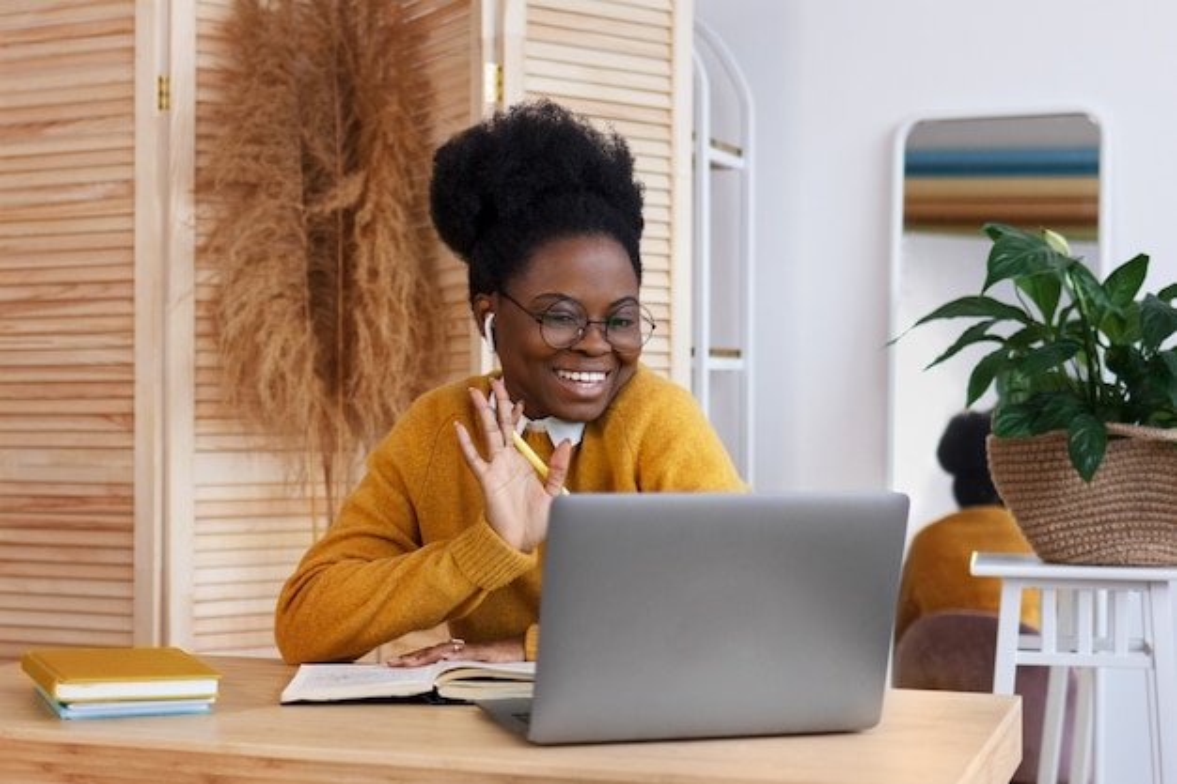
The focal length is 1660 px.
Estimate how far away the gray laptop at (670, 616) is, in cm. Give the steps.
Opposite edges: (484, 707), (883, 705)
Physical span ~ 33.0 cm
Apparent span = sqrt((883 - 484)**2 + (707 - 705)**2) = 399 px
Depth = focal length * physical span / apparent span = 1660 * 33.0 / 399 = 137.3 cm
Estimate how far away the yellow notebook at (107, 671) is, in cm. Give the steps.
Opposite edges: (27, 674), (220, 674)
Physical span ~ 17.9 cm
Apparent span = 220 - 27 = 193 px
Depth = focal length * physical span / apparent span = 1660 * 17.9 / 193 = 154.0 cm
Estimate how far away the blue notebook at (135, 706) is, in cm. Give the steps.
Opposite edges: (42, 699), (210, 710)
Physical span ~ 15.5 cm
Apparent span = sqrt((210 - 42)**2 + (710 - 699)**2) = 168 px
Depth = focal length * physical span / apparent span = 1660 * 15.5 / 168 = 153.2 cm
